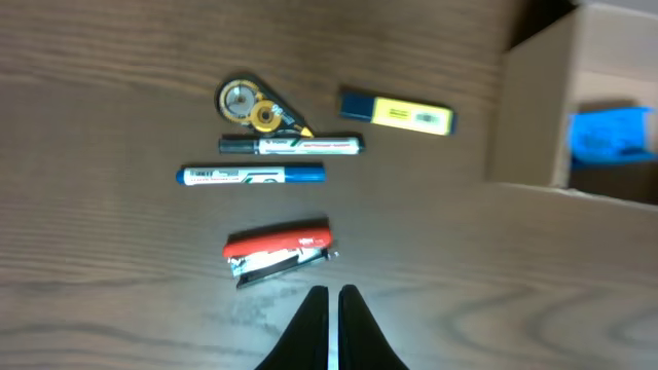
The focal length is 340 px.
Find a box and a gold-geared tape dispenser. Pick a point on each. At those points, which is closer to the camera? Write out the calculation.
Box: pixel (568, 82), depth: about 24.7 cm
Gold-geared tape dispenser: pixel (250, 106), depth: about 31.4 cm
Depths: 24.7 < 31.4
Answer: box
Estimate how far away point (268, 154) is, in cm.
32.6
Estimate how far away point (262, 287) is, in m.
0.332
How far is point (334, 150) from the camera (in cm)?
32.1
